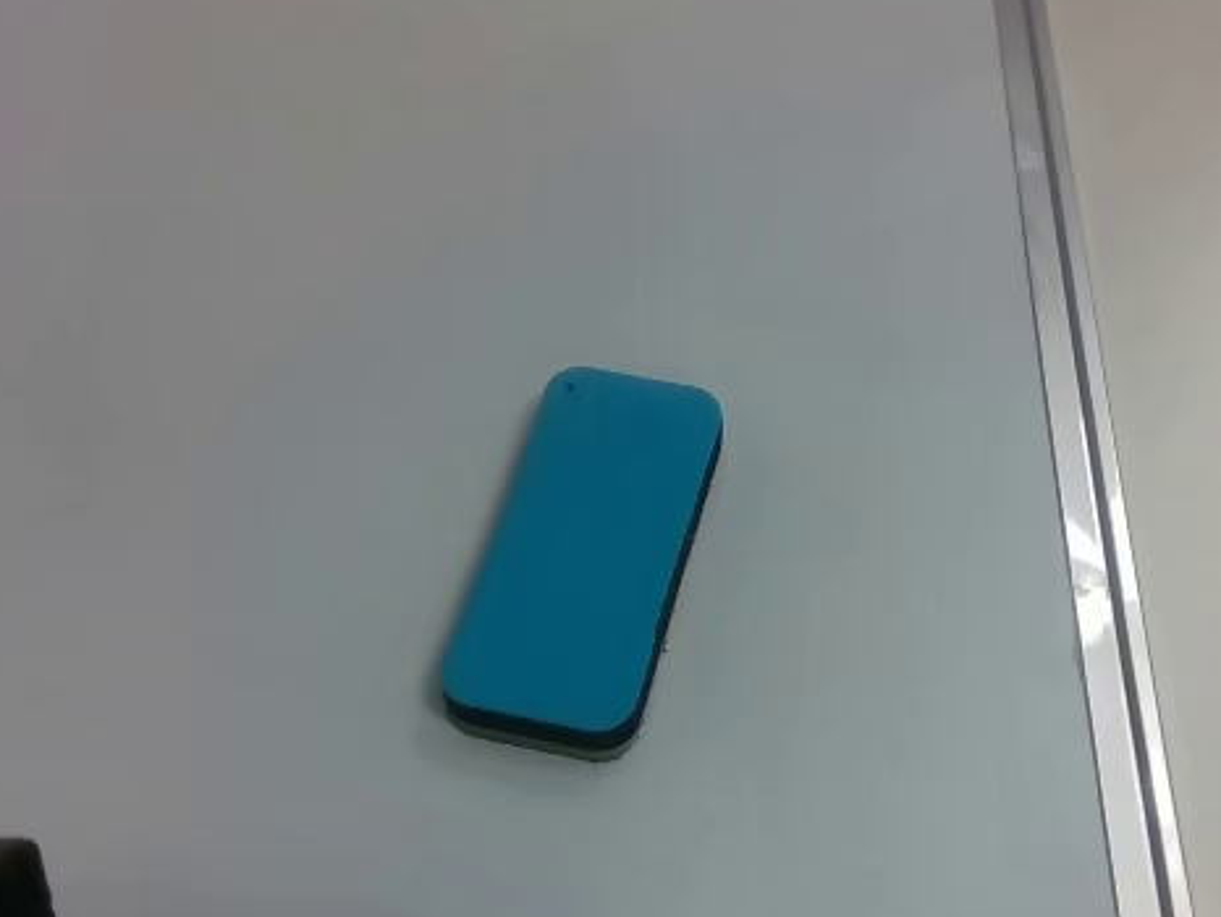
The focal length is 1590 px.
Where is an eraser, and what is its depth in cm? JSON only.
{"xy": [582, 564], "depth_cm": 40.5}
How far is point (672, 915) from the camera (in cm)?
38.2
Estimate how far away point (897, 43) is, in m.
0.554
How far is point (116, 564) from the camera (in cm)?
42.5
